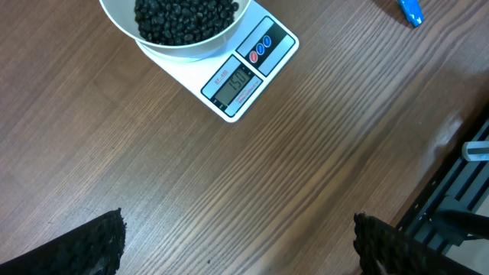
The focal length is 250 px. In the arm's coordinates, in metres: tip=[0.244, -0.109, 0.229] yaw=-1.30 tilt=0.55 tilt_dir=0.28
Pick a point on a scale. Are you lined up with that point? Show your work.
Scale: pixel (226, 77)
Going straight down, the gripper lands at: (246, 180)
Gap right in the image: about -0.027 m
Gap up in the image: about 0.135 m
Image right, in the arm's axes = (cos(yaw), sin(yaw)) = (cos(-1.30), sin(-1.30)) = (0.267, -0.964)
Image up, in the arm's axes = (-sin(yaw), cos(yaw)) = (0.964, 0.267)
Move = gap right * image right + gap up * image up = -0.027 * (0.267, -0.964) + 0.135 * (0.964, 0.267) = (0.123, 0.062) m
Goal = tip + move = (0.244, -0.109) + (0.123, 0.062) = (0.367, -0.047) m
Length of the move = sqrt(0.123^2 + 0.062^2) = 0.138 m
Lined up (within 0.02 m)? 0.138 >= 0.02, so no
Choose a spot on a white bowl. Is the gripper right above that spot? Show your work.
White bowl: pixel (199, 48)
Going straight down, the gripper lands at: (246, 180)
Gap right in the image: about -0.050 m
Gap up in the image: about 0.145 m
Image right, in the arm's axes = (cos(yaw), sin(yaw)) = (cos(-1.30), sin(-1.30)) = (0.267, -0.964)
Image up, in the arm's axes = (-sin(yaw), cos(yaw)) = (0.964, 0.267)
Move = gap right * image right + gap up * image up = -0.050 * (0.267, -0.964) + 0.145 * (0.964, 0.267) = (0.126, 0.087) m
Goal = tip + move = (0.244, -0.109) + (0.126, 0.087) = (0.370, -0.022) m
Length of the move = sqrt(0.126^2 + 0.087^2) = 0.153 m
Lined up (within 0.02 m)? 0.153 >= 0.02, so no
